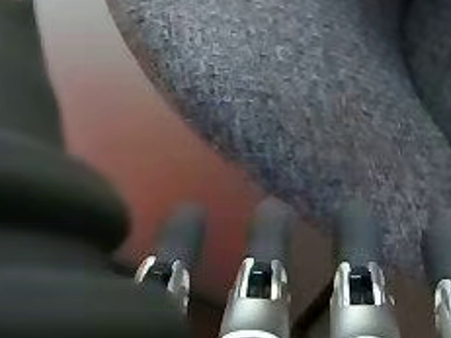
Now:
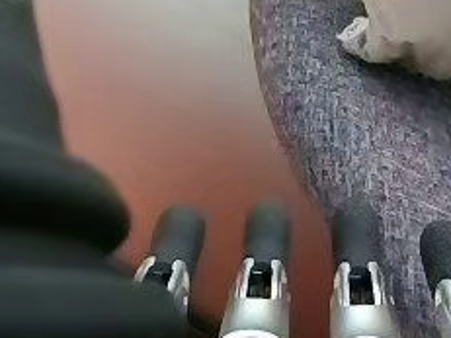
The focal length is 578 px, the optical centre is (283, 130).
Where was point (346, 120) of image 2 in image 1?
[185, 29]
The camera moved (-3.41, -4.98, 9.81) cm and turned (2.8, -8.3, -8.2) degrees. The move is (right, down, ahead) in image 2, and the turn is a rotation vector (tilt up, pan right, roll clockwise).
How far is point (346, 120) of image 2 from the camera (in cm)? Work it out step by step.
Match in image 1: (185, 29)
Lens distortion: small
With the camera's turn undone = (185, 29) rotated by (-2.8, 8.3, 8.2) degrees = (283, 52)
Shift in y = 52 - 120 = -68 px
Pixels from centre = 52 - 130 = -78 px
Depth = (focal length * move down - pixels from centre * move ahead) / shift = (578 * (-4.98) - (-78) * 9.81) / (-68) = (-2878.44 - (-765.18)) / (-68) = -2113.26 / (-68) = 31.1 cm
